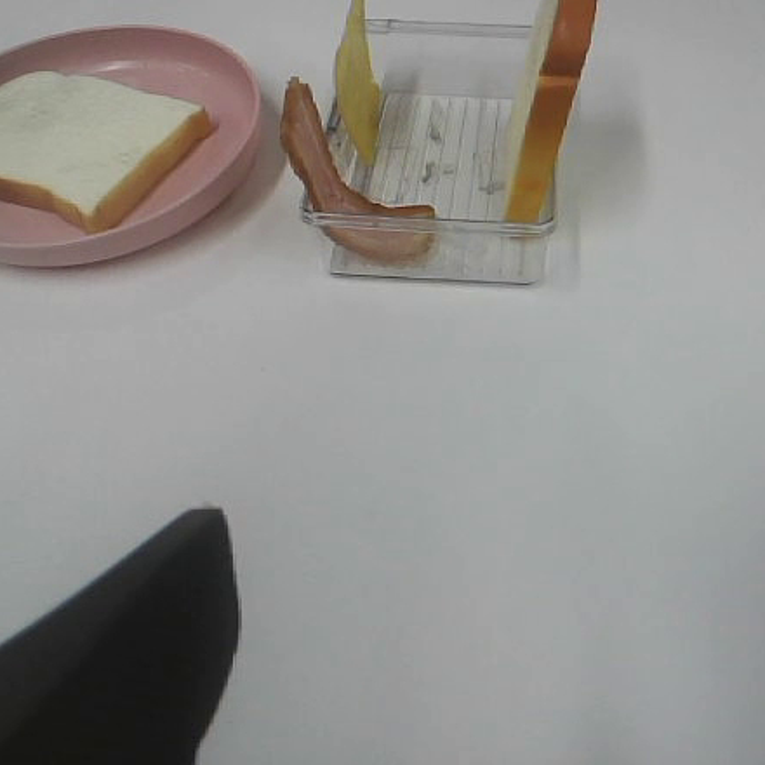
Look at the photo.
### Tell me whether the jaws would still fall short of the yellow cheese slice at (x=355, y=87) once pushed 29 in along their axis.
No

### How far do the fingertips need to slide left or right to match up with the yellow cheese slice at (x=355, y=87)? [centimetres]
7.6 left

